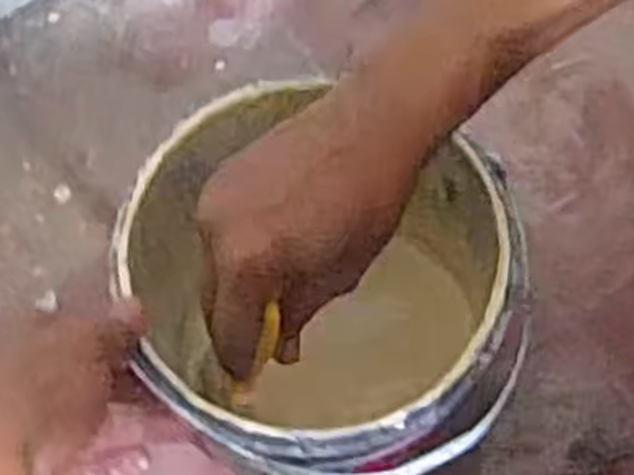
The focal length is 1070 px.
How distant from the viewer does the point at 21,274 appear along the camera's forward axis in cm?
68.4

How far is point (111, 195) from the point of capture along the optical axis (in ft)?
2.304

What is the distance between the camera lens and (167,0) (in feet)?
2.495

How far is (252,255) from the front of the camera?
1.396ft

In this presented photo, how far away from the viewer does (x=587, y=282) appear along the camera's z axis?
0.657 meters

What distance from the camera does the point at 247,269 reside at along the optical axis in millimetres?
433

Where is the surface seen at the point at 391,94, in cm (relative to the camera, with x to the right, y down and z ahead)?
(3.0, -5.6, 42.3)

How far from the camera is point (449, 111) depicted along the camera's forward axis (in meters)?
0.416

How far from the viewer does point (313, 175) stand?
0.425 meters

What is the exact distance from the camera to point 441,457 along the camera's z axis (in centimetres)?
43.6

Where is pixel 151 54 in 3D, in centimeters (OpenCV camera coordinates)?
(-11.0, -12.3, 74.2)
